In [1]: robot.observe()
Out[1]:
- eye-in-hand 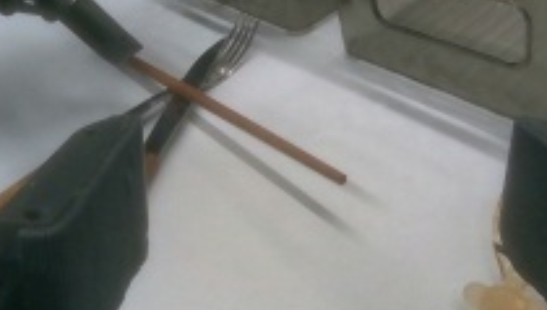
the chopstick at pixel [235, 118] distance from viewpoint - 29 centimetres
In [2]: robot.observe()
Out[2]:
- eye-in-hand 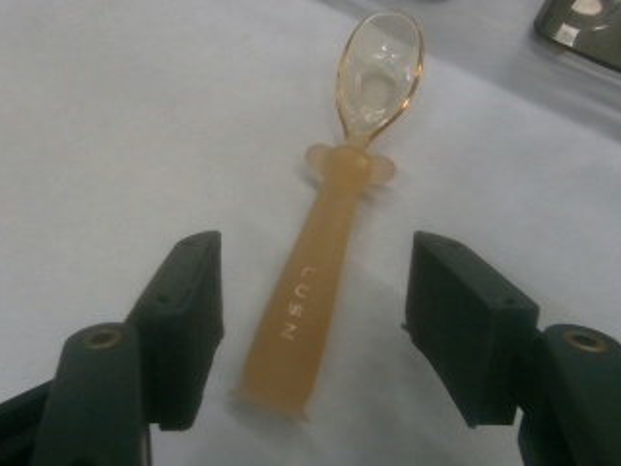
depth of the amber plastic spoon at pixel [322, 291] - 11 centimetres
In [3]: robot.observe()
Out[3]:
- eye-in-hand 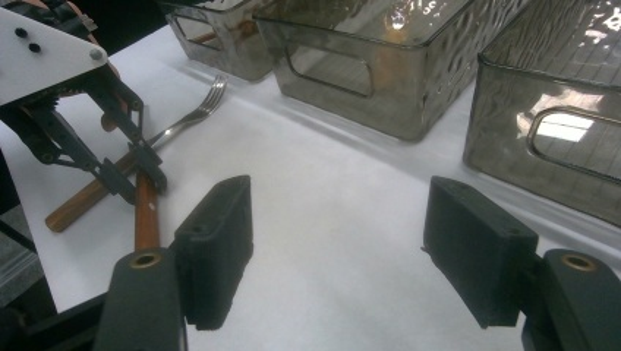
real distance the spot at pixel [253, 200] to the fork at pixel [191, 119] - 13 centimetres
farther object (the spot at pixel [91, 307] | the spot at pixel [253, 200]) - the spot at pixel [253, 200]
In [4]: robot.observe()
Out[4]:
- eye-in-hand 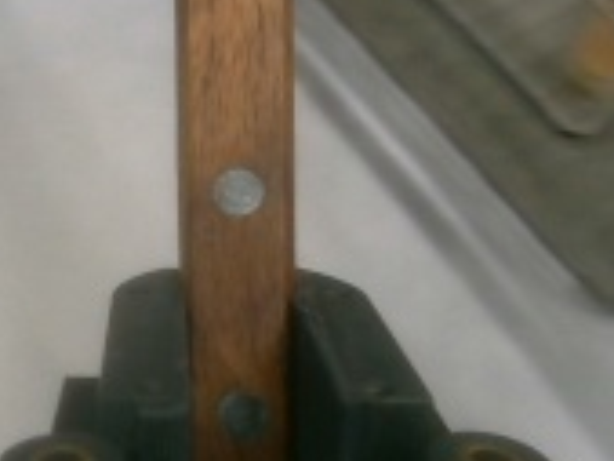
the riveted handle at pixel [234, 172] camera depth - 9 centimetres
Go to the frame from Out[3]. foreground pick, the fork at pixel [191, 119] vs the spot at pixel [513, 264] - the spot at pixel [513, 264]
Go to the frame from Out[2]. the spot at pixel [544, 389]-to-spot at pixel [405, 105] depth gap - 8 centimetres
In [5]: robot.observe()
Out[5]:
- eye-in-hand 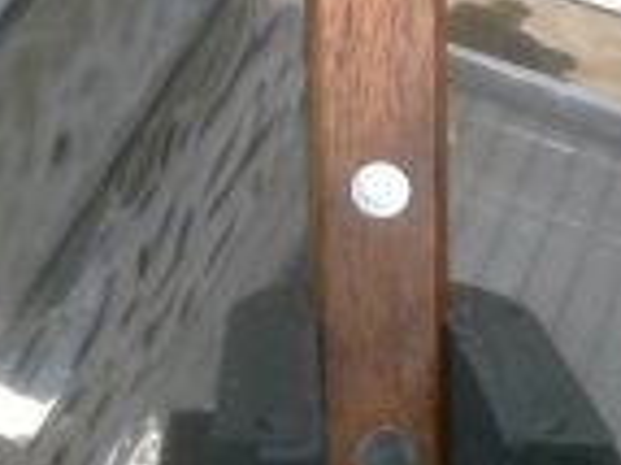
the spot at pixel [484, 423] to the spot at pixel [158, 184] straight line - 11 centimetres
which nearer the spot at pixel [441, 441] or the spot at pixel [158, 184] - the spot at pixel [441, 441]
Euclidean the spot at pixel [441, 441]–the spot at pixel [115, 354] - 11 centimetres
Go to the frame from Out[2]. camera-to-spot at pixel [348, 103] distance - 15 centimetres
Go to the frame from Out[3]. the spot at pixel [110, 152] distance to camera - 31 centimetres
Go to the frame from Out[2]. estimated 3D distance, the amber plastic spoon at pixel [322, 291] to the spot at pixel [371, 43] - 9 centimetres
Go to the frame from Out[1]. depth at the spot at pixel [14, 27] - 45 centimetres
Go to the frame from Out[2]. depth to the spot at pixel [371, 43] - 15 centimetres
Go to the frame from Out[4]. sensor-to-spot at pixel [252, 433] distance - 9 centimetres
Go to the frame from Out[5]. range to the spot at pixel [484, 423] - 8 centimetres
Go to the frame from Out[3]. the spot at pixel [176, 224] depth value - 23 centimetres
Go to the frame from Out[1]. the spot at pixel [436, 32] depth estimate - 32 centimetres
